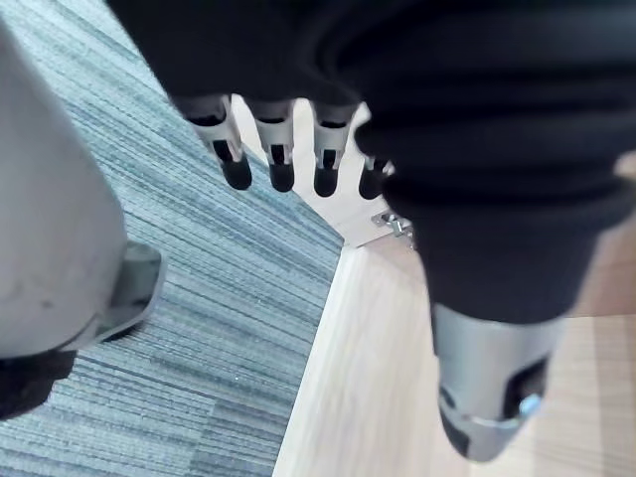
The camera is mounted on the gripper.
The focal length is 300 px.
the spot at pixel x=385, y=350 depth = 48.4cm
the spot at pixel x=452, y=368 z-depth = 6.2cm
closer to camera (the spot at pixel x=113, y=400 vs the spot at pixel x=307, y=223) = The spot at pixel x=113, y=400
